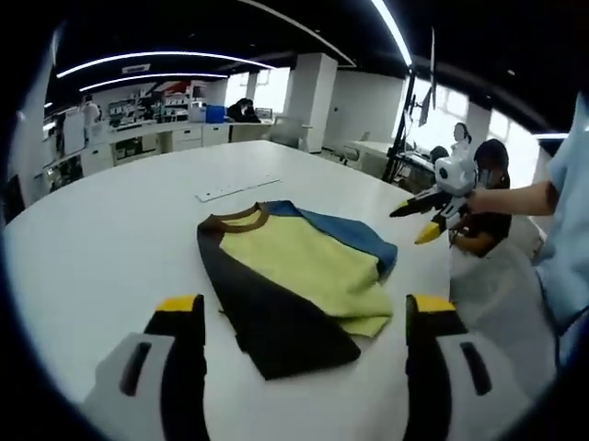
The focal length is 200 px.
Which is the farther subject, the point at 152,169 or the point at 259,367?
the point at 152,169

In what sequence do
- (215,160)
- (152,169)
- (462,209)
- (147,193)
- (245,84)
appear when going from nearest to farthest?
(462,209) < (147,193) < (152,169) < (215,160) < (245,84)

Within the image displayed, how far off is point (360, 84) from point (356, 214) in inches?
205.11

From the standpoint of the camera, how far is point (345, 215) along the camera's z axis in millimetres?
493

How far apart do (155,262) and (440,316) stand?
35.5 cm

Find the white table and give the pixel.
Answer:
[102,239]

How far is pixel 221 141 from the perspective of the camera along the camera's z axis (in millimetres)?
2265

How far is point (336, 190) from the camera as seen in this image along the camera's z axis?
63.9 centimetres

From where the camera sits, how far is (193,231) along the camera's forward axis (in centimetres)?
33.0

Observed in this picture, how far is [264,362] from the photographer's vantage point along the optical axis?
0.519 feet

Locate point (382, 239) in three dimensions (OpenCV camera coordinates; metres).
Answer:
(0.184, 0.054, 0.424)

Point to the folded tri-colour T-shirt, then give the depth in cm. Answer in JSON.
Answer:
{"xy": [294, 280], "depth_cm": 27.1}

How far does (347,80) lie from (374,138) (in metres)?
1.823

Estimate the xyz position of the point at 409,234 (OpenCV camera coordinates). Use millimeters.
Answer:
(285, 50, 463)

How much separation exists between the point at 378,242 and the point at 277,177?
41.3 cm

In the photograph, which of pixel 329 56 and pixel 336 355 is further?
pixel 329 56

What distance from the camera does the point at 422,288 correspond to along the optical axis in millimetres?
294

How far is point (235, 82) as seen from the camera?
17.702 ft

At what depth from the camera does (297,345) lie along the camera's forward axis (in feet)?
0.570
